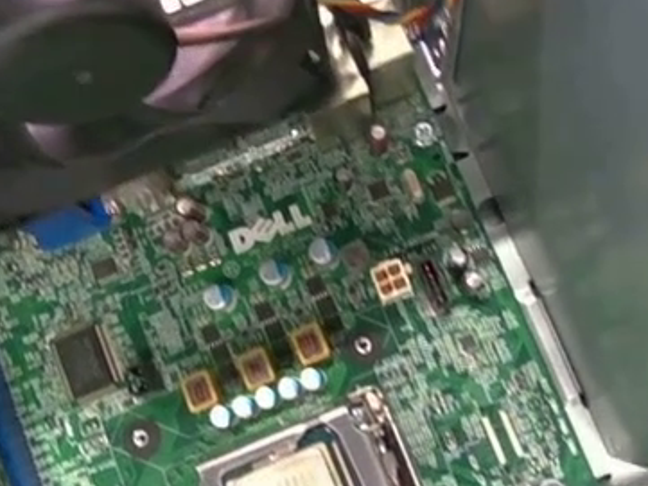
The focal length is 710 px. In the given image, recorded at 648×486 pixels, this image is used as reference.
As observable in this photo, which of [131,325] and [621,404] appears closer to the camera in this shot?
[621,404]

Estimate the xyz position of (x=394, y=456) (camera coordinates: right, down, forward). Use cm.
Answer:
(2.1, 6.4, 20.7)

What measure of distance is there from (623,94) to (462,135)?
127 millimetres

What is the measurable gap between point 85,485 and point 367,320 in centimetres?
10.2

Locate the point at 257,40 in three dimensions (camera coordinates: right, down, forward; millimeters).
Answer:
(-15, -45, 168)

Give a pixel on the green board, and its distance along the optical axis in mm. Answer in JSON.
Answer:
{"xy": [261, 296], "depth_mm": 227}

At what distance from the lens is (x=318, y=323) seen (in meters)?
0.221

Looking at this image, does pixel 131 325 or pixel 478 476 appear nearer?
pixel 478 476

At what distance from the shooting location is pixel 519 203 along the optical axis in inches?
8.19

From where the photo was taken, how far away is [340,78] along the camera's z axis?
21.0 centimetres

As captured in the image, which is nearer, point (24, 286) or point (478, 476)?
point (478, 476)

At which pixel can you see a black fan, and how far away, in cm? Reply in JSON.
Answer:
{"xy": [65, 45], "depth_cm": 13.1}

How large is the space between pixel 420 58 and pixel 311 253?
0.080 meters

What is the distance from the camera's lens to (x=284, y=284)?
0.226 m

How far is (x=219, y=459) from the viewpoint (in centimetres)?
21.3

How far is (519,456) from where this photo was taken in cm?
20.7

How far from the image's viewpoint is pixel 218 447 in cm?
21.8

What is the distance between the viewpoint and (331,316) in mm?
223
